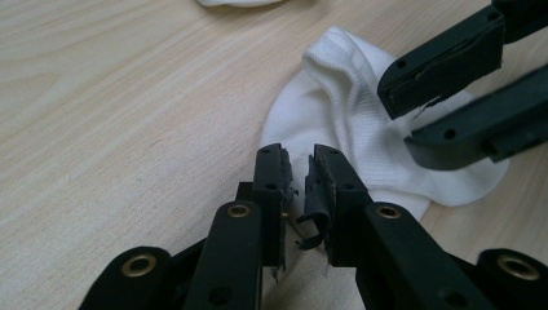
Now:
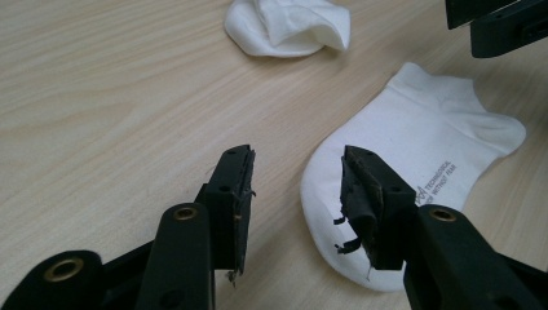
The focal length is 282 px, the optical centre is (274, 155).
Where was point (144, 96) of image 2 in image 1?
[73, 63]
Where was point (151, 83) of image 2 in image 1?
[84, 47]
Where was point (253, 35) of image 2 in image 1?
out of view
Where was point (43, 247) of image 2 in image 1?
out of view
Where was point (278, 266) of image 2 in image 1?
hidden
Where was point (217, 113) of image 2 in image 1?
[163, 77]
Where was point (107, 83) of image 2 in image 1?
[28, 50]
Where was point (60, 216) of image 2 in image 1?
out of view
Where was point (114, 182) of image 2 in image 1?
[27, 169]
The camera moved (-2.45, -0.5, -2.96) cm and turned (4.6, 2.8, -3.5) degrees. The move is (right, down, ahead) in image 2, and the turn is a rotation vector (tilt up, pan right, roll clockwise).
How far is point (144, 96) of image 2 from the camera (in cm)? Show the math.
In image 1: (73, 63)
Lens distortion: small
With the camera's turn undone = (73, 63) rotated by (-4.6, -2.8, 3.5) degrees = (62, 72)
Shift in x = 62 - 144 = -82 px
Pixels from centre = 62 - 274 = -212 px
Depth = (focal length × move right - pixels from centre × move ahead) / shift = (282 × (-2.45) - (-212) × (-2.96)) / (-82) = (-690.9 - 627.52) / (-82) = -1318.42 / (-82) = 16.1 cm
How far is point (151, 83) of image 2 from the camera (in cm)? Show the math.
In image 1: (84, 47)
Lens distortion: small
With the camera's turn undone = (84, 47) rotated by (-4.6, -2.8, 3.5) degrees = (76, 57)
Shift in x = 76 - 151 = -75 px
Pixels from centre = 76 - 274 = -198 px
Depth = (focal length × move right - pixels from centre × move ahead) / shift = (282 × (-2.45) - (-198) × (-2.96)) / (-75) = (-690.9 - 586.08) / (-75) = -1276.98 / (-75) = 17.0 cm
